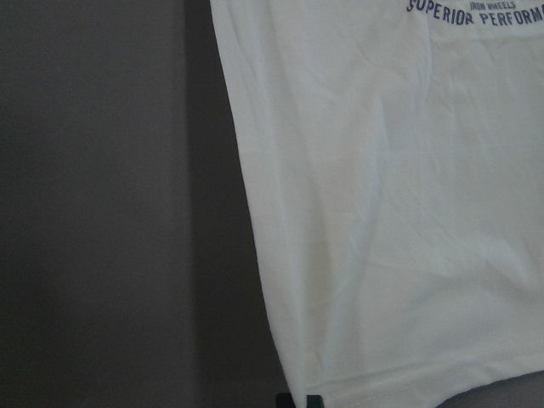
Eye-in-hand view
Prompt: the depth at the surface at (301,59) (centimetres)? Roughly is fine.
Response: 25 centimetres

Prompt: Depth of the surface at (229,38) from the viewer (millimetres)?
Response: 238 millimetres

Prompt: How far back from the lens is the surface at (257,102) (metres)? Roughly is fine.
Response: 0.23 metres

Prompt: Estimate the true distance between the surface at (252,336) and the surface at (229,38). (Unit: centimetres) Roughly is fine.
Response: 18 centimetres

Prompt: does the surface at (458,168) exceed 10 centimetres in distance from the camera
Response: yes

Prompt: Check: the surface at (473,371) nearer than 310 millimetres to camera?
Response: yes

